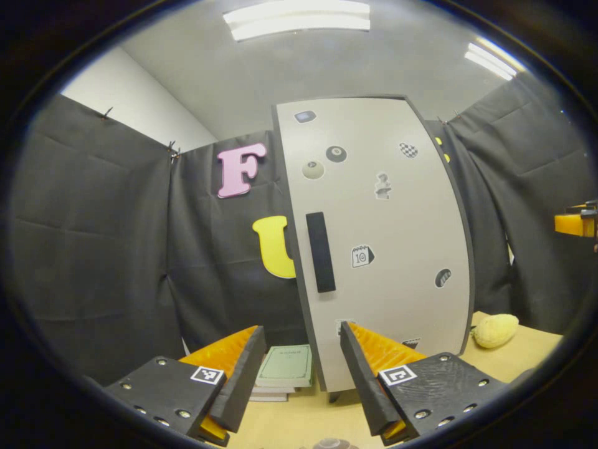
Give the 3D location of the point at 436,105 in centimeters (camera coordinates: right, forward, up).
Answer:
(188.6, 177.5, 188.0)

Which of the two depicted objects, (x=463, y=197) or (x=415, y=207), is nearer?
(x=415, y=207)

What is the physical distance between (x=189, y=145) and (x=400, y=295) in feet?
7.771

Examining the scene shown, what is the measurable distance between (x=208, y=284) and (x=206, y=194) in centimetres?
55.8

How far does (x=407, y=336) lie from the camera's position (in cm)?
34.6

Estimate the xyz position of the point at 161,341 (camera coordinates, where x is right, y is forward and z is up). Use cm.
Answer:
(-70.5, 66.1, -67.1)

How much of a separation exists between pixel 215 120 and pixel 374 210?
2.664m

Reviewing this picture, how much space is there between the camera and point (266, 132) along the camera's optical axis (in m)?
1.158

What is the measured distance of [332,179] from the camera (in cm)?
42.6

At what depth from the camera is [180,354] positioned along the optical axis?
28.34 inches

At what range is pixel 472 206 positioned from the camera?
74.0cm

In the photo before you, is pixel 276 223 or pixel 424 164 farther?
pixel 276 223

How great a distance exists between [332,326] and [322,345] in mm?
66

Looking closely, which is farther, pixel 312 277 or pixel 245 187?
pixel 245 187

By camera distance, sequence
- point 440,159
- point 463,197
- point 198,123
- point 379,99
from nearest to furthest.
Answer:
point 440,159
point 379,99
point 463,197
point 198,123

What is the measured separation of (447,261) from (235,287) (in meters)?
0.898

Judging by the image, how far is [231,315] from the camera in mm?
897

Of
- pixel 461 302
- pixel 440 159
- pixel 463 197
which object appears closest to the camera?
pixel 461 302

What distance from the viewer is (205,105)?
71.11 inches

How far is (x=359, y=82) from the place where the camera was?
1617mm

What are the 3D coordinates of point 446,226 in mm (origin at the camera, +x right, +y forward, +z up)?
(344, 374, -3)

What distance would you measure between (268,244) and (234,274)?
0.246m

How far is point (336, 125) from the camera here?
0.455 metres
